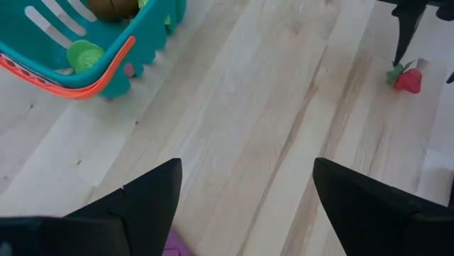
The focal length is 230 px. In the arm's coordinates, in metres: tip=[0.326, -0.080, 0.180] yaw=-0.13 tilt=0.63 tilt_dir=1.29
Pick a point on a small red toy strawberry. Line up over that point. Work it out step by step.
Small red toy strawberry: pixel (406, 80)
Spot straight below the gripper: (220, 185)
Error right in the picture ≈ 0.263 m
Error up in the picture ≈ 0.144 m
Picture right, in the arm's axes = (cos(yaw), sin(yaw)) = (cos(-0.13), sin(-0.13)) = (0.992, -0.130)
Picture up, in the arm's axes = (-sin(yaw), cos(yaw)) = (0.130, 0.992)
Move = error right · picture right + error up · picture up = 0.263 · (0.992, -0.130) + 0.144 · (0.130, 0.992) = (0.280, 0.109) m
New position = tip + move = (0.326, -0.080) + (0.280, 0.109) = (0.606, 0.029) m
Length of the move = √(0.280² + 0.109²) = 0.300 m
Lined up already (within 0.02 m)? 0.300 ≥ 0.02, so no
